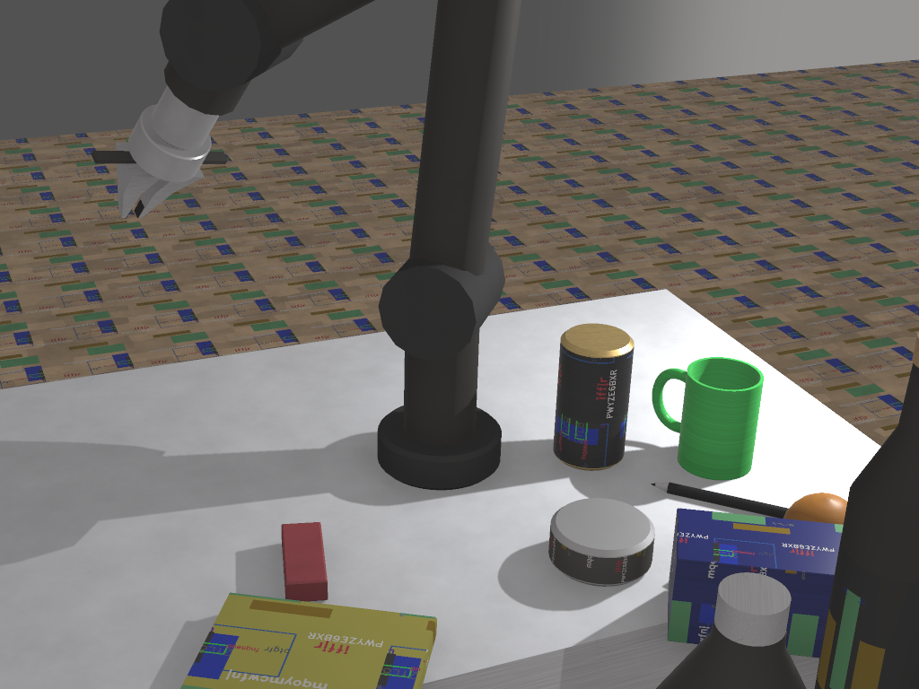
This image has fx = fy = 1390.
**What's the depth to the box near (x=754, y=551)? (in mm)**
1029 millimetres

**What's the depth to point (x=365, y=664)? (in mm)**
993 millimetres

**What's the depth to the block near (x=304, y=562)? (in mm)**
1099 millimetres

